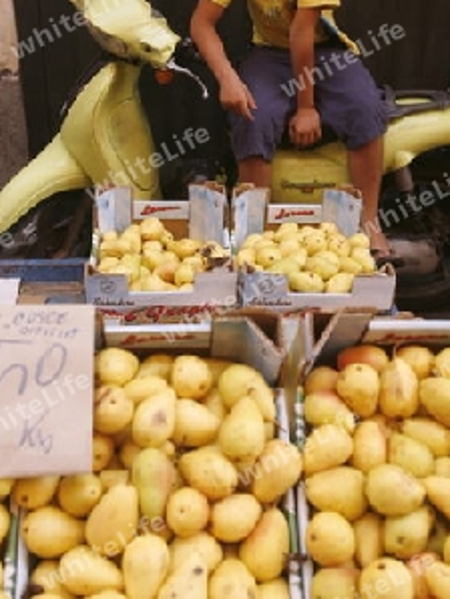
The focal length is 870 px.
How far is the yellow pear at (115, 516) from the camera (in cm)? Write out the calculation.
Endpoints: (135, 488), (92, 549)
True size ~ 15.6 cm
Size in pixels = sqrt((135 - 92)**2 + (549 - 488)**2) = 75 px
Depth = focal length * true size / size in pixels = 870 * 15.6 / 75 = 181.0 cm
